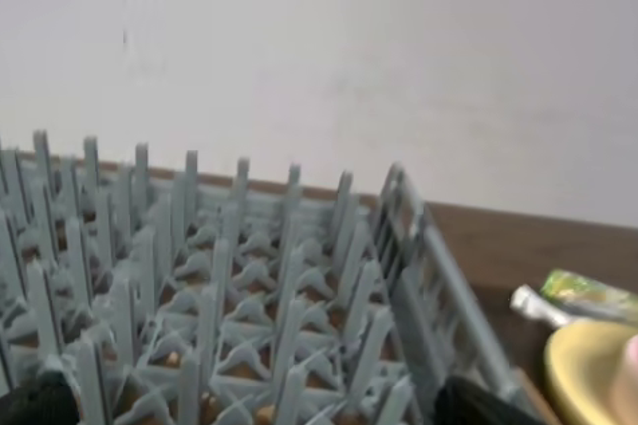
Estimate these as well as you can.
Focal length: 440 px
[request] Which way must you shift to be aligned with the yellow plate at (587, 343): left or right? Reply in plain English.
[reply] In this image, the yellow plate sits on the gripper's right.
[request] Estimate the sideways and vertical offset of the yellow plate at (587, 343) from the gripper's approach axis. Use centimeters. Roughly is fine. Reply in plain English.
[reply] In the gripper frame, pointing the fingers straight at the yellow plate at (587, 343) calls for a shift of 29 centimeters to the right and 18 centimeters down.
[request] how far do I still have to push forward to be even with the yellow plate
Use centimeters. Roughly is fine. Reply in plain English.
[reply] Moving straight along its axis, the tool tip reaches the level of the yellow plate after 23 centimeters.
